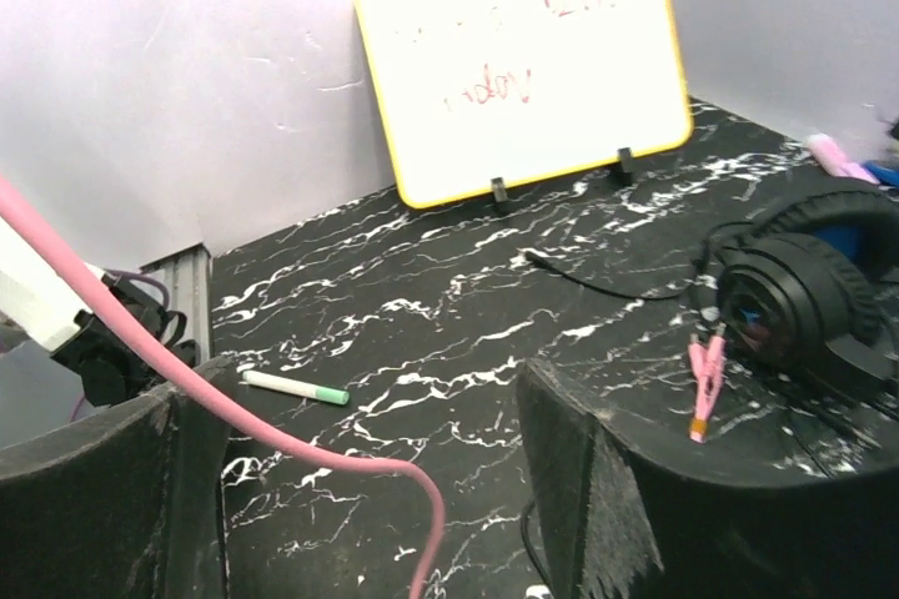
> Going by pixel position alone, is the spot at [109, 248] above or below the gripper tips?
Above.
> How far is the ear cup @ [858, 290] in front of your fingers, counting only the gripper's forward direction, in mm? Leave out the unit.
143
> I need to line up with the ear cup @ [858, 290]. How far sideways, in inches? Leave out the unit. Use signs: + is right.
12.0
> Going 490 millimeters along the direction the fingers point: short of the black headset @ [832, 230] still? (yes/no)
No.
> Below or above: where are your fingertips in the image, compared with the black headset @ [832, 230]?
Below.
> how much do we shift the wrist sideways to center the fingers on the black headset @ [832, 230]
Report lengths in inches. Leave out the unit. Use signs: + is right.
13.0
